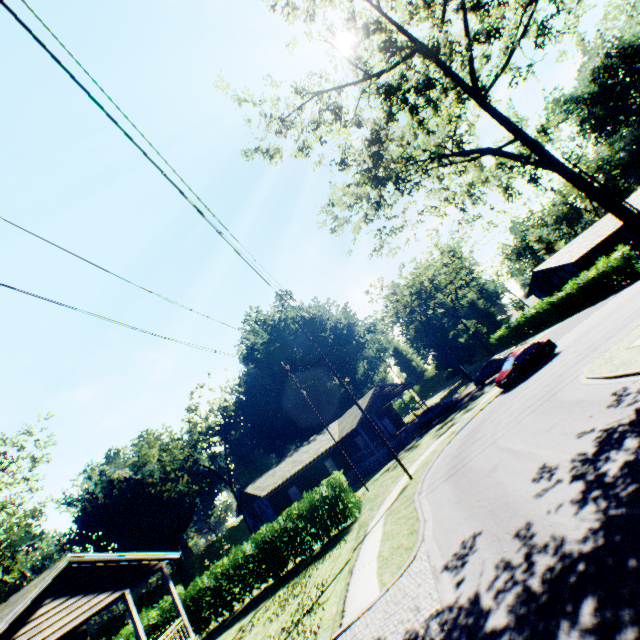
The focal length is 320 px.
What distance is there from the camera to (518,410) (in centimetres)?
1633

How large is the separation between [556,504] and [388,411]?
118 feet

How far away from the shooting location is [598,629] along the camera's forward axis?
4336 mm

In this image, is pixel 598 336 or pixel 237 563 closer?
pixel 598 336

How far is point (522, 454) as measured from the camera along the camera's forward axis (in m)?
11.2

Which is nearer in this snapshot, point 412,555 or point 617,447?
point 617,447

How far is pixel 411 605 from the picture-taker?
7637 mm

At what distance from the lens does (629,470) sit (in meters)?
6.74

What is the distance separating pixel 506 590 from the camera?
6.06 m

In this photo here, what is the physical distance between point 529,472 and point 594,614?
18.5 feet

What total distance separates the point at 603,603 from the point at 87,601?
1679 centimetres

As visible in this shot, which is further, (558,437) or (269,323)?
(269,323)

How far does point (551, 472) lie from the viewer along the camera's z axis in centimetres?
878

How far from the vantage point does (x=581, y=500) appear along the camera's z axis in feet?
22.7

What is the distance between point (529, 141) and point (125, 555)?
25.0 metres

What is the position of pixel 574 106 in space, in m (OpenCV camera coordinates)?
(55.57, -46.62, 69.88)

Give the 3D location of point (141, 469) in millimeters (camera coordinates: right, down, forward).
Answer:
(-33329, 27914, 59750)

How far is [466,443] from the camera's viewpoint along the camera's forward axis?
1752 centimetres

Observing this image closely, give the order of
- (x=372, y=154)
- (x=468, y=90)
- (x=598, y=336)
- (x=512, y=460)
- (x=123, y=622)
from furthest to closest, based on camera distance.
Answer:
(x=123, y=622)
(x=598, y=336)
(x=372, y=154)
(x=468, y=90)
(x=512, y=460)

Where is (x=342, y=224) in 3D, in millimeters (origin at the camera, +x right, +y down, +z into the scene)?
(1490, -6323, 21188)

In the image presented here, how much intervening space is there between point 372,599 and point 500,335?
55147 mm

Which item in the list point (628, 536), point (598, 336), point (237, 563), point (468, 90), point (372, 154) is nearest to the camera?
point (628, 536)

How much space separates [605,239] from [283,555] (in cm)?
4699
